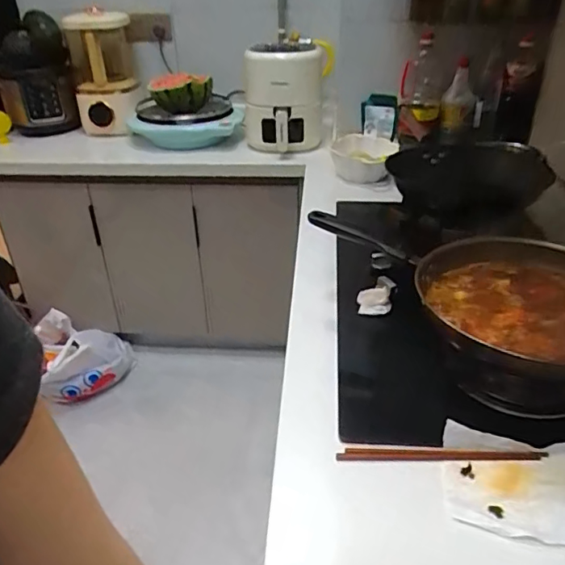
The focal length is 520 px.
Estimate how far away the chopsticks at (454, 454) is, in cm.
64.9
